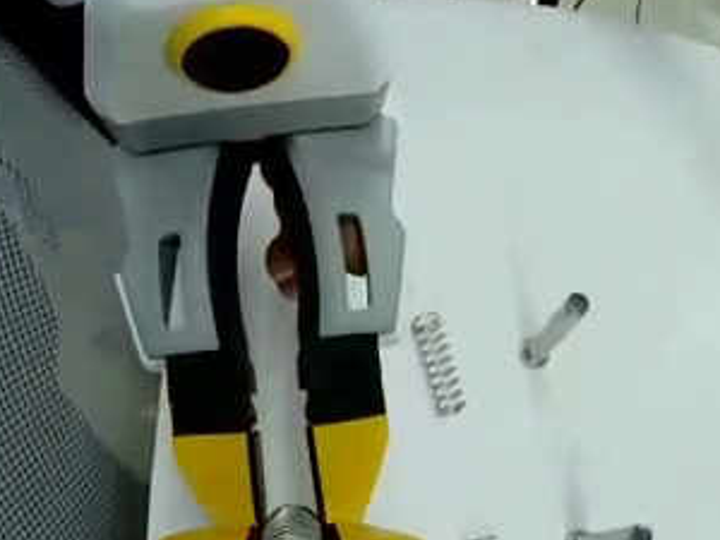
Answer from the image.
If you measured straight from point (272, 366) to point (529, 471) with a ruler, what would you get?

142 mm

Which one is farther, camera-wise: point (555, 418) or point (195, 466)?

Point (555, 418)

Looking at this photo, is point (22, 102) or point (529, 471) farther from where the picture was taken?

Point (529, 471)

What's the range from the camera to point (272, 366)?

253 mm

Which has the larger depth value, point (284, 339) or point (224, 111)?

Point (284, 339)

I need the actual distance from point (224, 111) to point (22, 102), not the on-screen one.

151 mm

